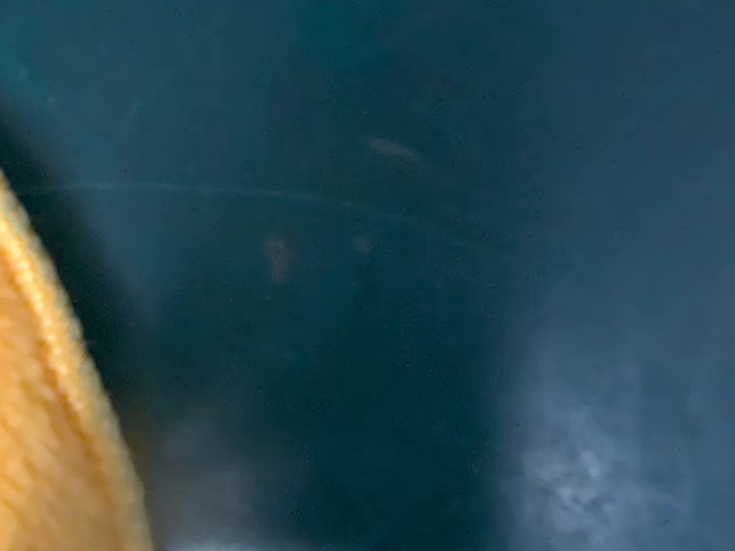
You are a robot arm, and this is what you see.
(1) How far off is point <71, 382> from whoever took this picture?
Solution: roughly 82 millimeters
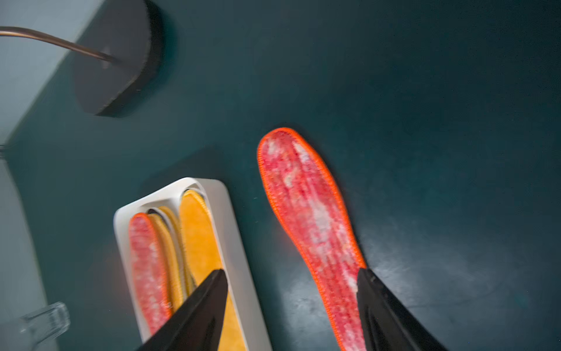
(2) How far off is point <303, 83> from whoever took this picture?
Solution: roughly 206 millimeters
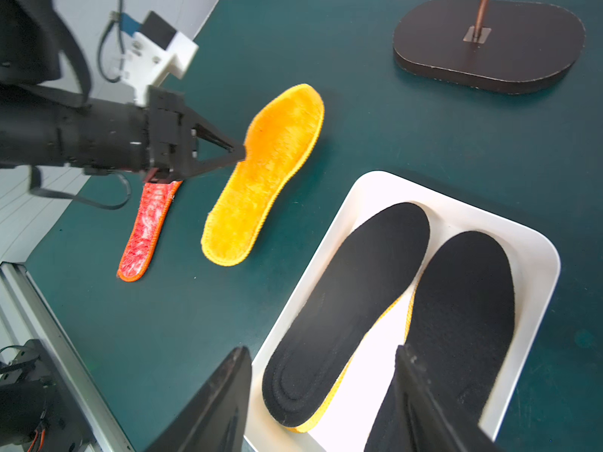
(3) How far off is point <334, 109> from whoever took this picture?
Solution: roughly 384 millimeters
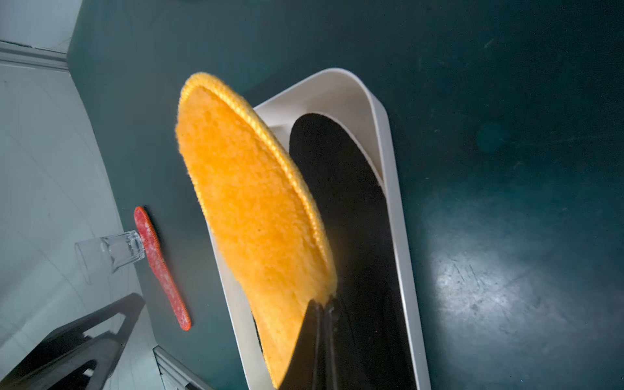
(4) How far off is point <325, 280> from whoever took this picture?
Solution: roughly 87 millimeters
